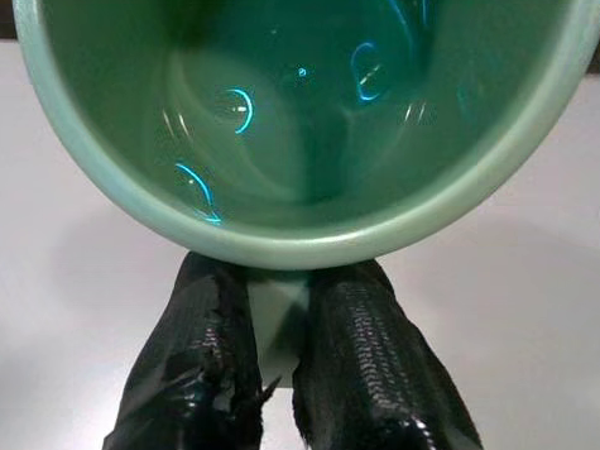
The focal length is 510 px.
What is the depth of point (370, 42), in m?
0.13
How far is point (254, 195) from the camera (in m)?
0.13
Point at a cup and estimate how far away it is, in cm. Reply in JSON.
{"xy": [294, 96], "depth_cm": 13.4}
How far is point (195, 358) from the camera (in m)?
0.06
